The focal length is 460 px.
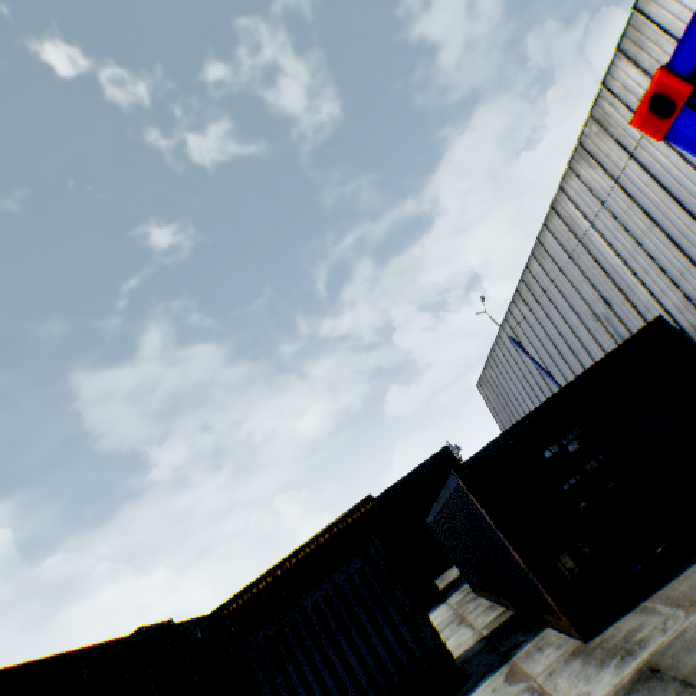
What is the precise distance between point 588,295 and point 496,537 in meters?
19.8

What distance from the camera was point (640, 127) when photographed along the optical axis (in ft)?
5.26

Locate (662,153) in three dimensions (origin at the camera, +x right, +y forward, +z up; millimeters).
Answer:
(11673, 16532, 7295)

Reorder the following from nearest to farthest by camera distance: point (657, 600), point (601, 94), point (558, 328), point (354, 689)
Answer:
point (657, 600), point (354, 689), point (601, 94), point (558, 328)

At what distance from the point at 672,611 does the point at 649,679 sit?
1.32m

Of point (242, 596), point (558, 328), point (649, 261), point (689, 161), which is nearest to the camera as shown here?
point (689, 161)

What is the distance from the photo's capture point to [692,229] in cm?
1675

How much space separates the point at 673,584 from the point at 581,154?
63.5 feet

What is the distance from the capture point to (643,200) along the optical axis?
18299 mm

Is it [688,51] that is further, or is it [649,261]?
[649,261]

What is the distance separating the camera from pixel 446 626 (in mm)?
16492

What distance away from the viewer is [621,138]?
1798cm

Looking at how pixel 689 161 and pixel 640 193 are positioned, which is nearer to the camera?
pixel 689 161

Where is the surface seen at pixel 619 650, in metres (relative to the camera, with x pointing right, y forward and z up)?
(3.53, 6.34, -3.87)

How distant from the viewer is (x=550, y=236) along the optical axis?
84.2 ft

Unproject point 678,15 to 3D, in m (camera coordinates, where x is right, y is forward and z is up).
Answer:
(10.51, 13.81, 10.62)

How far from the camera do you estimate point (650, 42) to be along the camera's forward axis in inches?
593

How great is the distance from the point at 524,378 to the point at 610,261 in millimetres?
17124

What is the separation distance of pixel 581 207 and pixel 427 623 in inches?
787

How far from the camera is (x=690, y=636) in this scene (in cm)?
544

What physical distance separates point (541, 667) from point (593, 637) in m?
1.00

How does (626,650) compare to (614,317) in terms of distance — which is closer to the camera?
(626,650)

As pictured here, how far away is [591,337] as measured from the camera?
25675 mm
